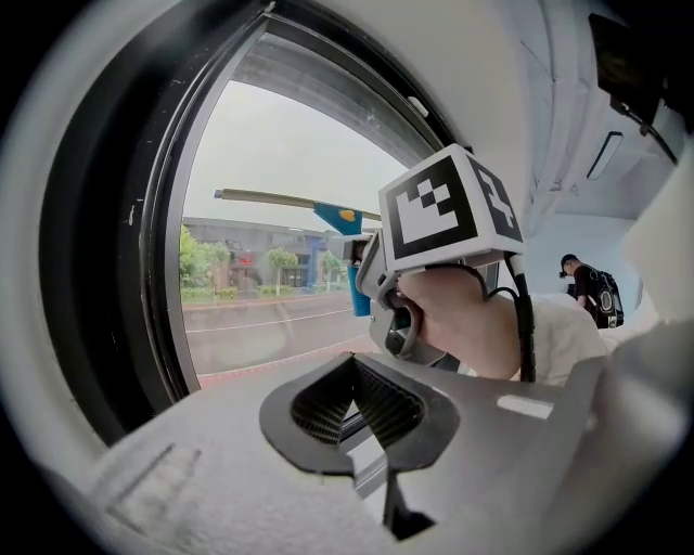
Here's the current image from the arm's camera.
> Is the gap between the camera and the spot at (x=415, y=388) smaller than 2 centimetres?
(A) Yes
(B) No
B
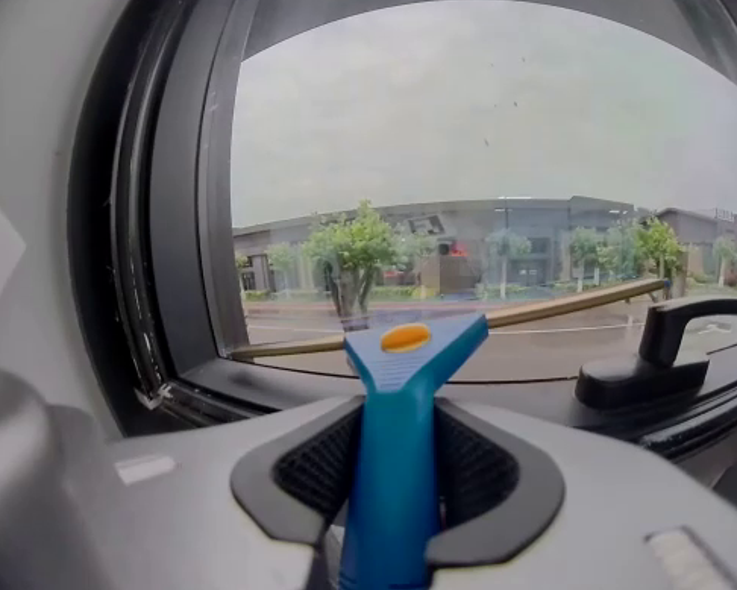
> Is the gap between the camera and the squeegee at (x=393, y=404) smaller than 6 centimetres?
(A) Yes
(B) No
B
